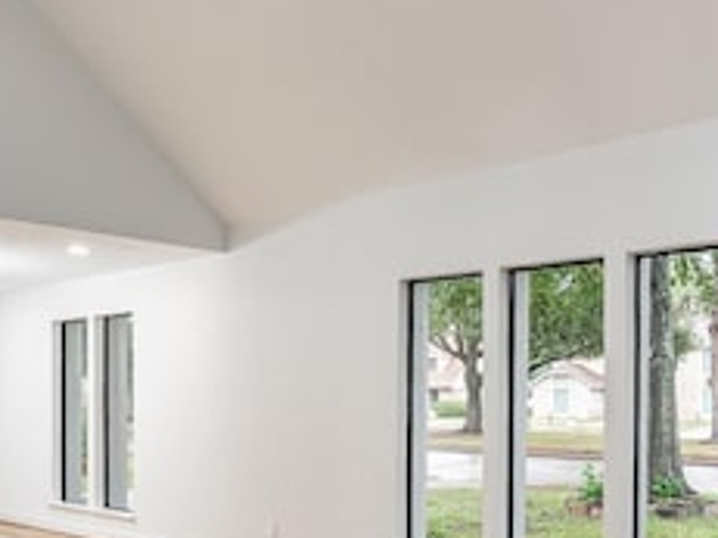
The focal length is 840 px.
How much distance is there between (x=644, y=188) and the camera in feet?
13.5

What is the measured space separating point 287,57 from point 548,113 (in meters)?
1.50

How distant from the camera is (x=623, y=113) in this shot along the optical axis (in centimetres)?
409

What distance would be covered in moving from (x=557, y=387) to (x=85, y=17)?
11.8ft

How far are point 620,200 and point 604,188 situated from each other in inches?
4.7

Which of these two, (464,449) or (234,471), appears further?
(234,471)

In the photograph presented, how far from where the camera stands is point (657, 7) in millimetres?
3552

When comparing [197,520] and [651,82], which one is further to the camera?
[197,520]

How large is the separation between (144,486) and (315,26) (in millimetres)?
4240

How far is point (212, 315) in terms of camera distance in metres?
6.75

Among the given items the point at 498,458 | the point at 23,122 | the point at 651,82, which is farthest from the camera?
the point at 23,122

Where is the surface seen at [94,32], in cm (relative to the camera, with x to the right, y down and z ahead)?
(-152, -138, 573)

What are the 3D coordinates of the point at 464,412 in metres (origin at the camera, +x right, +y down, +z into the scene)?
(0.66, 0.88, 5.03)

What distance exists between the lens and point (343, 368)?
5.58 m

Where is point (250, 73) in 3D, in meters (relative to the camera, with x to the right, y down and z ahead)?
(-0.56, -1.09, 5.21)

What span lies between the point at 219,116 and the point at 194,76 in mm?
284

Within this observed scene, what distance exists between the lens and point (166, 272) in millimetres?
7301

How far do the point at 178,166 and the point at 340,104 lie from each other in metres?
1.83

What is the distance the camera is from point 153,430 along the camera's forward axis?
7169 mm

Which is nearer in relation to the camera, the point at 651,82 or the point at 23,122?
the point at 651,82

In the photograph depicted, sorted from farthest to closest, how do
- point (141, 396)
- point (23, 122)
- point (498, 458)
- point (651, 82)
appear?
point (141, 396)
point (23, 122)
point (498, 458)
point (651, 82)

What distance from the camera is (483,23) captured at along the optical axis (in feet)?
13.4

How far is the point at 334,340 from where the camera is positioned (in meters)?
5.68
